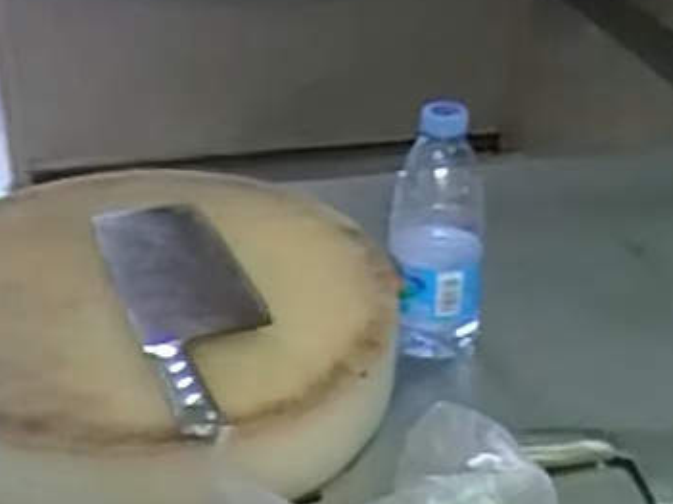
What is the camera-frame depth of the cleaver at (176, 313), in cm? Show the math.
Edges: (109, 211), (215, 439)
Real span parallel to the image plane ≈ 18.1 cm
Span in pixels = sqrt((215 - 109)^2 + (439 - 211)^2) = 251 px
Focal length ≈ 1230 px
Depth = focal length * real span / span in pixels = 1230 * 18.1 / 251 = 88.7 cm
